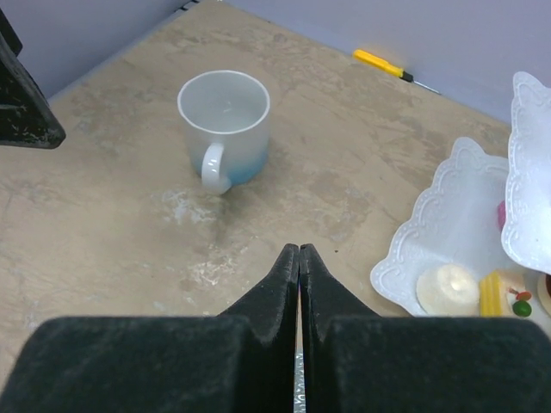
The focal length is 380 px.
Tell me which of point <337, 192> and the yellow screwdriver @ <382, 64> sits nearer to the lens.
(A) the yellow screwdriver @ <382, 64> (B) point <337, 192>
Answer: B
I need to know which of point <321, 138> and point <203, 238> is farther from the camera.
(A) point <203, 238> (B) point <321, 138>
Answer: B
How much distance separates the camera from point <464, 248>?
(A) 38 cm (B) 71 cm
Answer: A
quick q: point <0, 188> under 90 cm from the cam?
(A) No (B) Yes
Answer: B
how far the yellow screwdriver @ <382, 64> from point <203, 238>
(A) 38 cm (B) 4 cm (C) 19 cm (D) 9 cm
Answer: A
